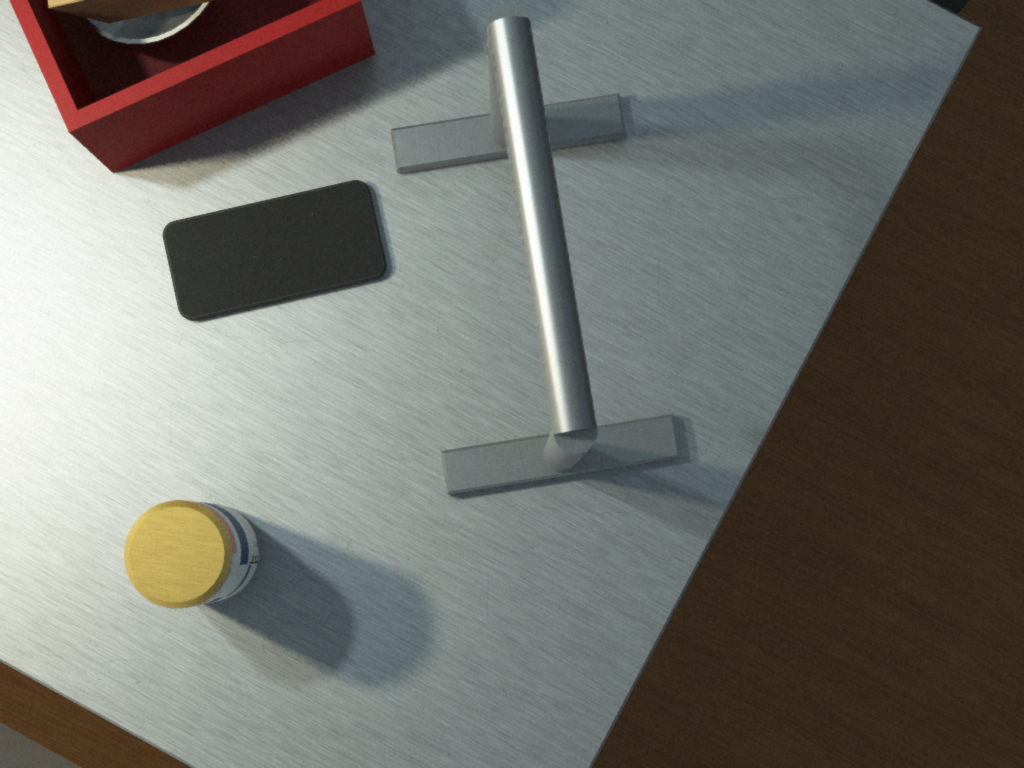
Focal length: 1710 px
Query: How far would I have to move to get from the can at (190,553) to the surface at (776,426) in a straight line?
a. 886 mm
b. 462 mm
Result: a.
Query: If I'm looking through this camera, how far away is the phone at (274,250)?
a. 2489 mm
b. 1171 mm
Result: b.
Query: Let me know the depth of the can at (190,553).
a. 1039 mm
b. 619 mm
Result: a.
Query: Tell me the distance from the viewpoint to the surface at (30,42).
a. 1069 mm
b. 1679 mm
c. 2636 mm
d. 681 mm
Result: a.
